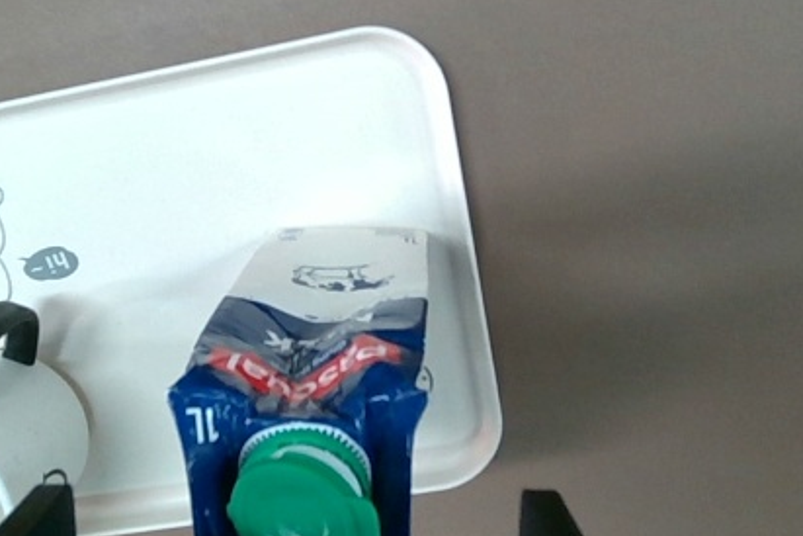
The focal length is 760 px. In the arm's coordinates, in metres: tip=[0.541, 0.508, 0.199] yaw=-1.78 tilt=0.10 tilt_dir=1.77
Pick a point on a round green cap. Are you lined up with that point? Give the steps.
Round green cap: pixel (297, 525)
Where the gripper would land: (308, 498)
Offset right in the image ≈ -0.002 m
Offset up in the image ≈ -0.008 m
Image right, in the arm's axes = (cos(yaw), sin(yaw)) = (cos(-1.78), sin(-1.78)) = (-0.208, -0.978)
Image up, in the arm's axes = (-sin(yaw), cos(yaw)) = (0.978, -0.208)
Move = offset right × image right + offset up × image up = -0.002 × (-0.208, -0.978) + (-0.008) × (0.978, -0.208) = (-0.007, 0.004) m
New position = tip + move = (0.541, 0.508) + (-0.007, 0.004) = (0.534, 0.512) m
Length of the move = √((-0.007)² + 0.004²) = 0.008 m
Lined up (within 0.02 m)? 0.008 < 0.02, so yes
